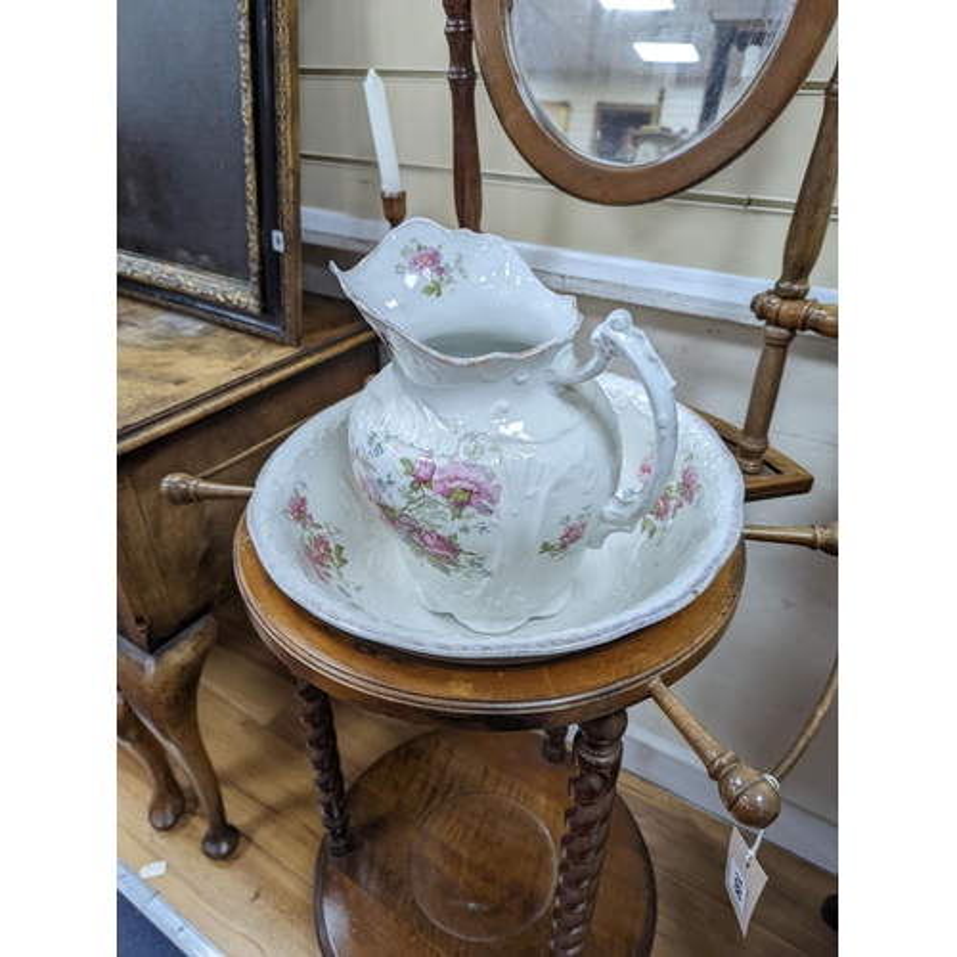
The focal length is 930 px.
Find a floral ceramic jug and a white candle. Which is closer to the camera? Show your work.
Floral ceramic jug: pixel (492, 425), depth ≈ 66.1 cm
White candle: pixel (381, 133), depth ≈ 89.8 cm
Compare the depths: 66.1 < 89.8
Closer: floral ceramic jug
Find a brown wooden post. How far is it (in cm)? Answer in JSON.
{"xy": [795, 286], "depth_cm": 79.5}
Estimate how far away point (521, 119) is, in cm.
85.7
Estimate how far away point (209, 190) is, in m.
0.988
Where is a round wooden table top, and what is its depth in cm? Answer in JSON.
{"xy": [483, 680], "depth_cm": 63.5}
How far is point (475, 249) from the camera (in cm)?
76.3
